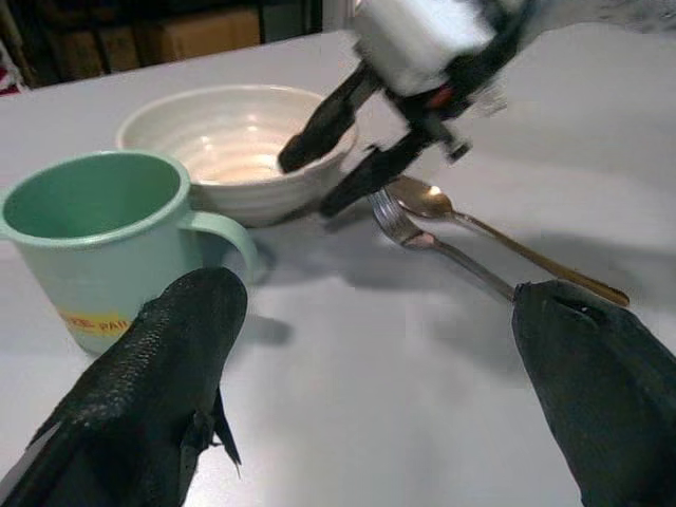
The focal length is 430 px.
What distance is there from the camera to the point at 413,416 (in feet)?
0.719

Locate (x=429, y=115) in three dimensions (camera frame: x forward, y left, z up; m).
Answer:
(0.221, -0.045, 0.072)

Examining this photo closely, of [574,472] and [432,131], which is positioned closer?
[574,472]

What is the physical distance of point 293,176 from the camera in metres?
0.269

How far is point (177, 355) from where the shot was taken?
6.7cm

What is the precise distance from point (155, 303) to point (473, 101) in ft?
0.608

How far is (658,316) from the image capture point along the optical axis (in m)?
0.268

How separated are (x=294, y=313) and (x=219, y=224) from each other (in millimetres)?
77

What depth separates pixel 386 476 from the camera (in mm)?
197

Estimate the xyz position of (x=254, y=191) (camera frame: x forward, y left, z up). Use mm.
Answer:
(268, 55, 40)

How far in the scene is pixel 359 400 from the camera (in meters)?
0.225

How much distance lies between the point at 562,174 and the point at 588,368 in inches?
14.53

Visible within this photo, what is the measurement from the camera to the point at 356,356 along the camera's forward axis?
24.5cm

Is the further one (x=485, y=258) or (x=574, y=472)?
(x=485, y=258)

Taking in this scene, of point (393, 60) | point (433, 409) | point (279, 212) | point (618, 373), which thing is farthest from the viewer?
point (279, 212)

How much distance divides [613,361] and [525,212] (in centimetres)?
30.0

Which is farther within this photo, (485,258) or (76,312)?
(485,258)

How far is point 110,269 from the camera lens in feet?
0.638

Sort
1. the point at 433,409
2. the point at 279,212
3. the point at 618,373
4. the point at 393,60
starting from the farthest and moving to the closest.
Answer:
the point at 279,212
the point at 433,409
the point at 393,60
the point at 618,373

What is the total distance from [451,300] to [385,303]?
4.3 centimetres

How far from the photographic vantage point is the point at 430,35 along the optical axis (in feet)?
0.543

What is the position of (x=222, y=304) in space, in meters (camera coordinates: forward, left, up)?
(0.088, 0.025, -0.010)

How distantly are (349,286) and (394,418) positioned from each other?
0.305 feet
